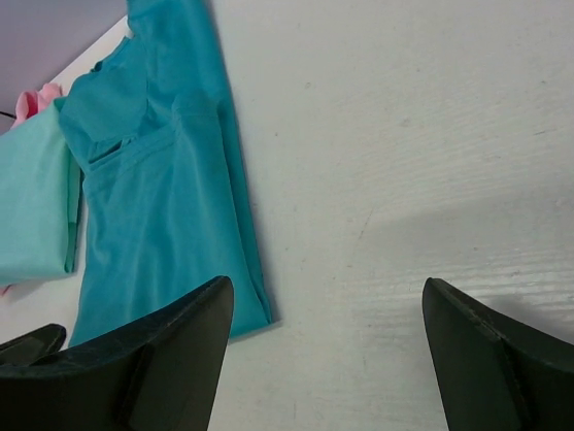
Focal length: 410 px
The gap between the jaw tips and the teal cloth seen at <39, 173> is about 445 millimetres.
